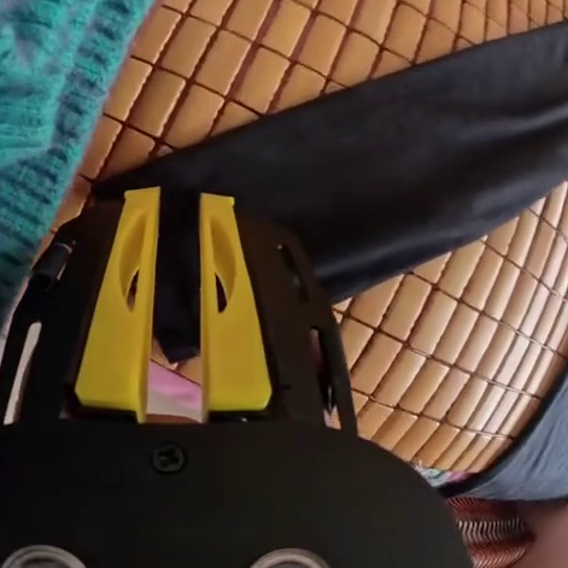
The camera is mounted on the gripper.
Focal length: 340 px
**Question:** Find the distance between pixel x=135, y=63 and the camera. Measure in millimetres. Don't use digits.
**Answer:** One hundred sixty-eight millimetres.

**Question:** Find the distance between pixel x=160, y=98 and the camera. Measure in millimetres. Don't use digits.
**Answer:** One hundred seventy-seven millimetres.

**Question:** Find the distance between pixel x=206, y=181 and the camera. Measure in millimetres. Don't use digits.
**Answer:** One hundred ninety millimetres.

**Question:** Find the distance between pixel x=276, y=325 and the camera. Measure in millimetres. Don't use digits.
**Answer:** Eighty-three millimetres.

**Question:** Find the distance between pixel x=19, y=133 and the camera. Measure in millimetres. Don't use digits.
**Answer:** Sixty-nine millimetres.

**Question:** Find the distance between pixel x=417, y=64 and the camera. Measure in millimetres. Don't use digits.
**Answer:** Two hundred millimetres.

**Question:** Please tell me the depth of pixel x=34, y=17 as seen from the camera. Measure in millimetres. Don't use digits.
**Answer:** Forty-five millimetres.

